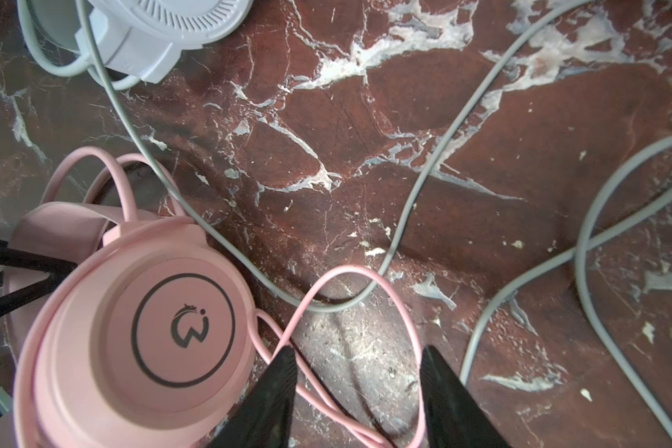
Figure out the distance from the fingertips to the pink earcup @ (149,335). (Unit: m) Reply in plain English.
Around 0.10 metres, I'd say.
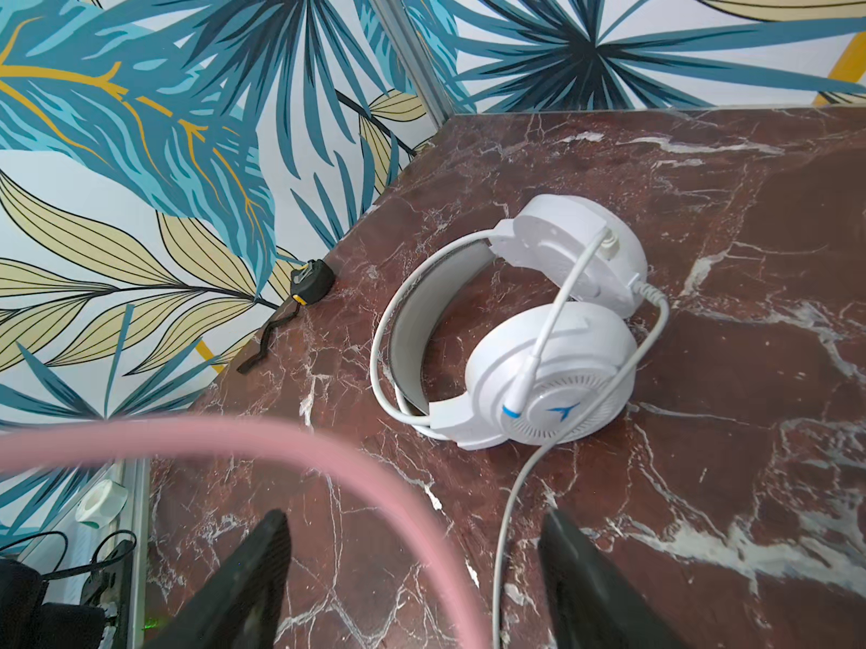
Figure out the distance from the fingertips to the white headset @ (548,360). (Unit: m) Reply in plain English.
Around 0.12 metres, I'd say.
